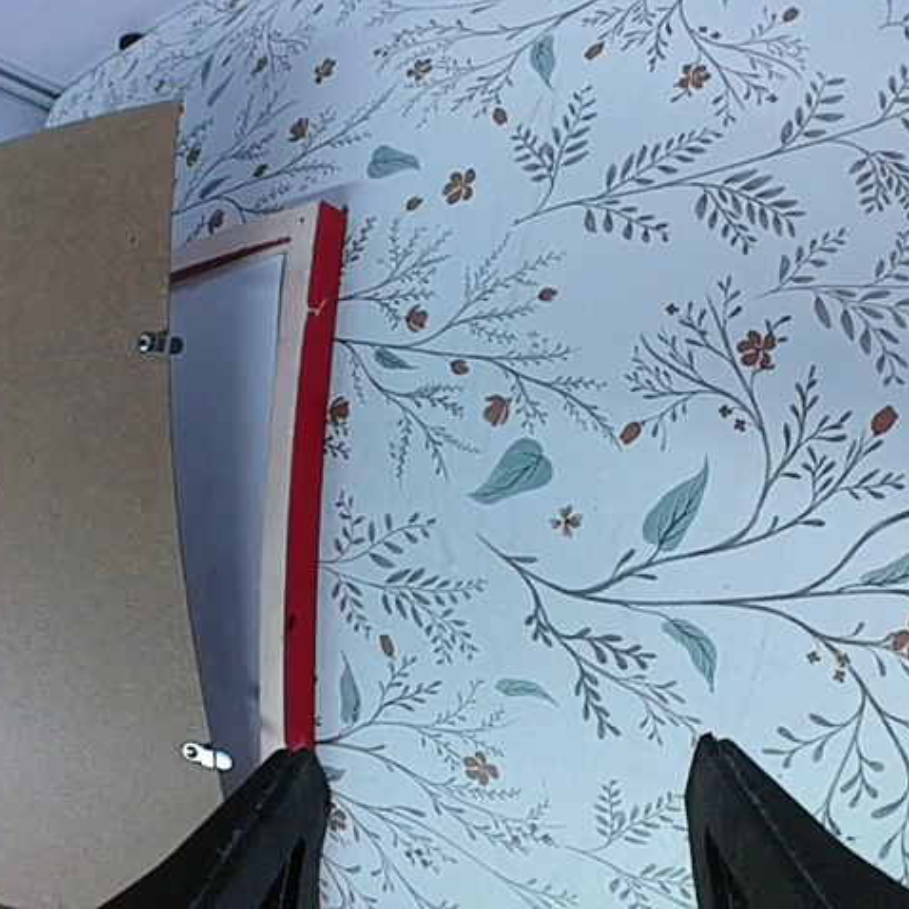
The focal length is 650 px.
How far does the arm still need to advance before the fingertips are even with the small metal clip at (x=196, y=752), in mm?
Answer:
Only counting the approach direction, the small metal clip at (x=196, y=752) is forward of the fingertip plane by 98 mm.
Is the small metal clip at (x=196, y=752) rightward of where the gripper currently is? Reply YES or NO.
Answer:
NO
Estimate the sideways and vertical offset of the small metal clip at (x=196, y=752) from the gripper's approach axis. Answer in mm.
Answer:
To line the gripper up with the small metal clip at (x=196, y=752) in its own frame, it should move 128 mm left and 131 mm down.
